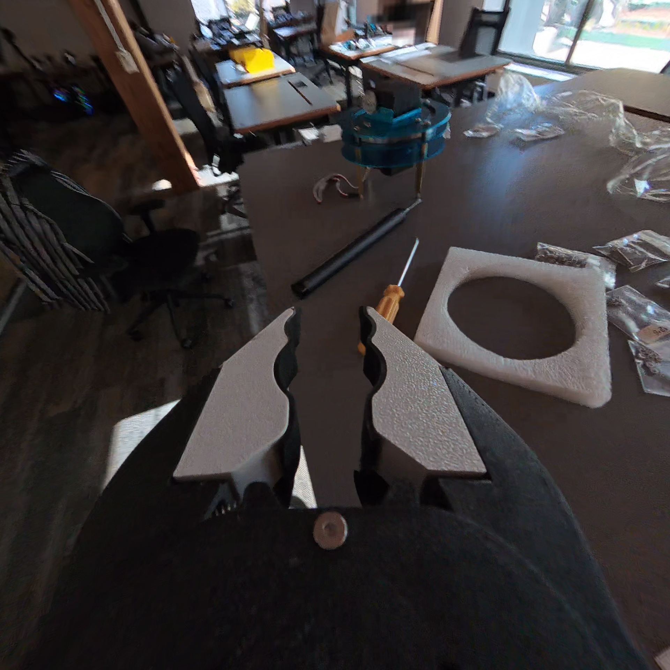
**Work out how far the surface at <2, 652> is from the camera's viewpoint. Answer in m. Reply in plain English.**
The z-distance from the camera to the surface at <2, 652> is 0.990 m.

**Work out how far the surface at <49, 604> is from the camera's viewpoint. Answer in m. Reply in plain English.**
The z-distance from the camera to the surface at <49, 604> is 1.060 m.

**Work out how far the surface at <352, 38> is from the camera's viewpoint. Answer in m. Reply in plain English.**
The z-distance from the camera to the surface at <352, 38> is 3.435 m.

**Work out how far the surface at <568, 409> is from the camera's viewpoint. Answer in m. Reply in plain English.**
The z-distance from the camera to the surface at <568, 409> is 0.174 m.

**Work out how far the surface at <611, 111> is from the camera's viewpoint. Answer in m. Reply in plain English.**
The z-distance from the camera to the surface at <611, 111> is 0.382 m.

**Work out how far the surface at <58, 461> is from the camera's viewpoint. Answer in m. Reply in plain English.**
The z-distance from the camera to the surface at <58, 461> is 1.417 m.

